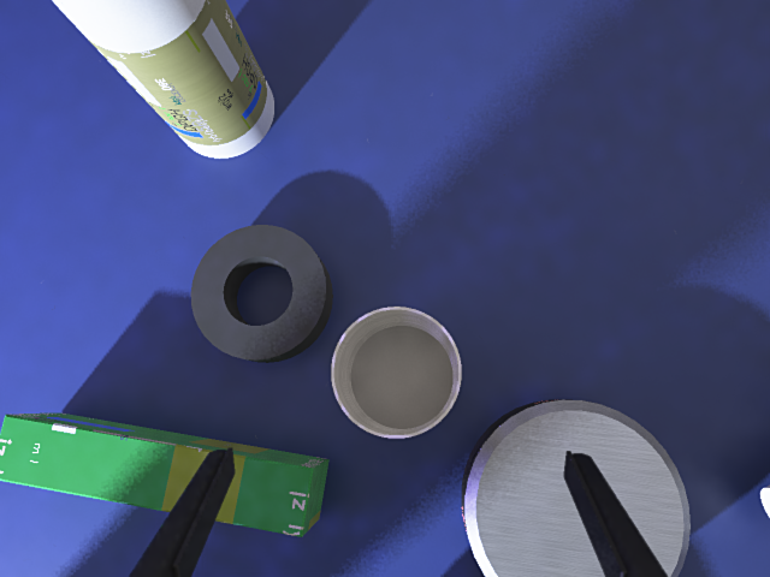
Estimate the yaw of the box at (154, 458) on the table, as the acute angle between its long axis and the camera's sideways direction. Roughly 9°
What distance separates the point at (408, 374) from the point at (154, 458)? Roughly 112 mm
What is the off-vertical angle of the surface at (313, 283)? Roughly 90°
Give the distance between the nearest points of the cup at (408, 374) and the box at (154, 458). Roughly 25 mm
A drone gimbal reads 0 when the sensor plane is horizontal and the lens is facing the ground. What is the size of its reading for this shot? Roughly 12°
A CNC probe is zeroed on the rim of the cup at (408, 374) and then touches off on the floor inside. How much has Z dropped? Roughly 47 mm
